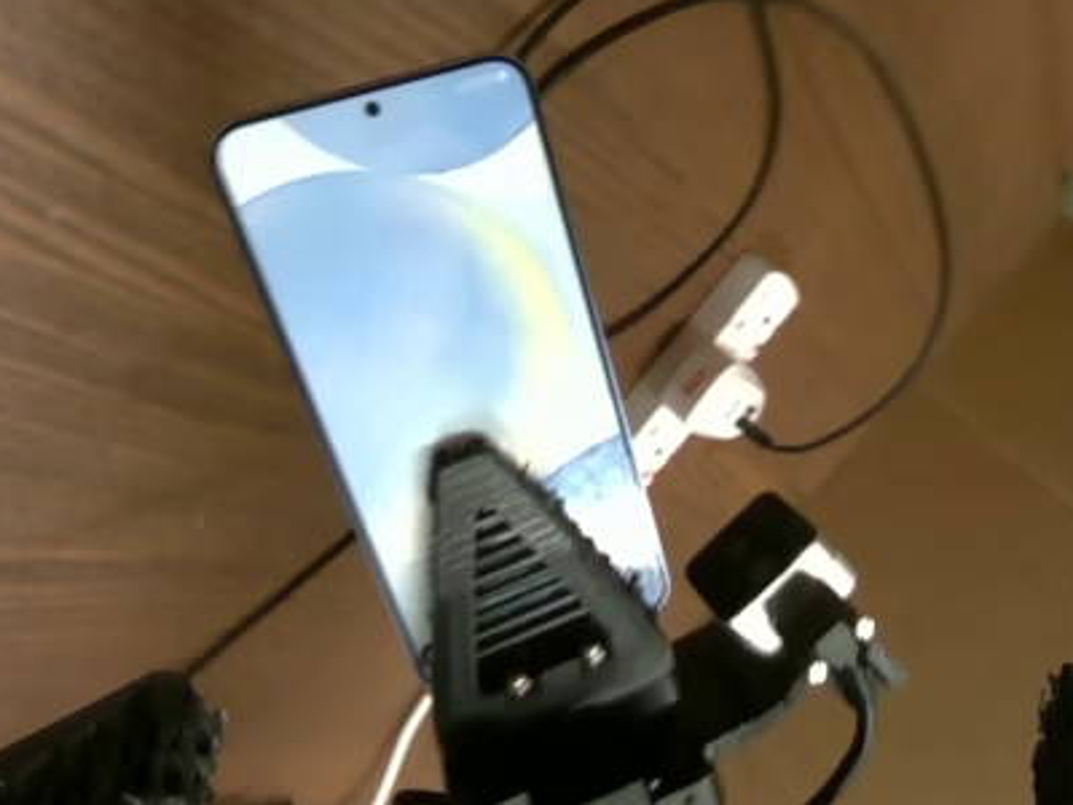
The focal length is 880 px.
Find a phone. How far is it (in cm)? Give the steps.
Position in the image: (392, 191)
Endpoints: (309, 402), (596, 321)
Apparent span = √((596 − 309)² + (402 − 321)²) = 298 px
Real span ≈ 7.4 cm
Distance = focal length × real span / apparent span = 880 × 7.4 / 298 = 21.9 cm
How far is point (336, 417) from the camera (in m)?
0.214
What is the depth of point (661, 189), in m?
0.446
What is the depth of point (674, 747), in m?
0.229
